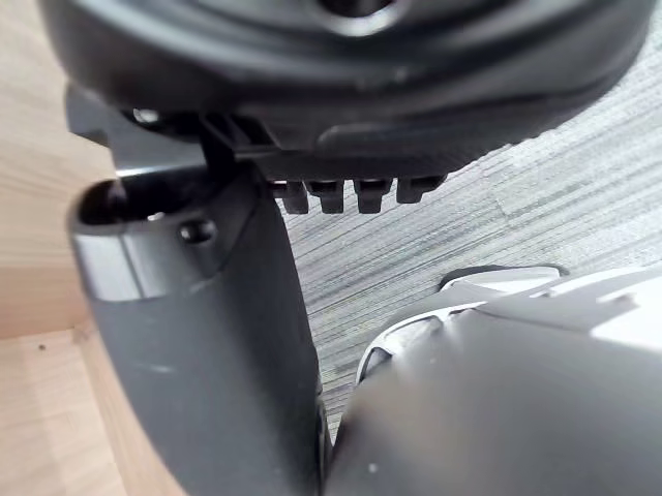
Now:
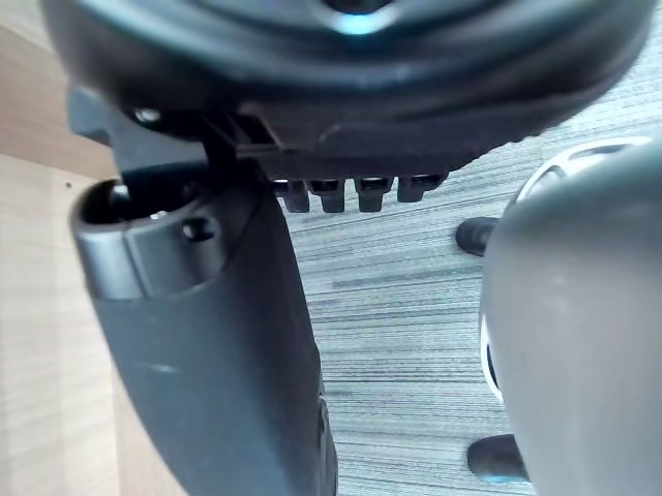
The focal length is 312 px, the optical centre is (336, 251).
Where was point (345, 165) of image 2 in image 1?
on the gripper
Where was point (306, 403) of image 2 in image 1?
on the gripper
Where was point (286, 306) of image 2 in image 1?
on the gripper
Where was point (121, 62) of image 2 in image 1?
on the gripper
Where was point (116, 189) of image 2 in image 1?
on the gripper
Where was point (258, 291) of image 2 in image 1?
on the gripper
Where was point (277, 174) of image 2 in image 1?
on the gripper
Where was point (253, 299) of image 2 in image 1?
on the gripper
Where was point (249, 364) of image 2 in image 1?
on the gripper
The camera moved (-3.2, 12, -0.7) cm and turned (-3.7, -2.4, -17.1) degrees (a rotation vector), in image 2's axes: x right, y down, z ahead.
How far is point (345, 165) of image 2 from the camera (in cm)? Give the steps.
Same point in image 1: it moves with the camera, so can't triangulate
Depth by eye ≈ 7.2 cm
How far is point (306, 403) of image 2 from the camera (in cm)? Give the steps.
Same point in image 1: it moves with the camera, so can't triangulate
Depth by eye ≈ 7.5 cm
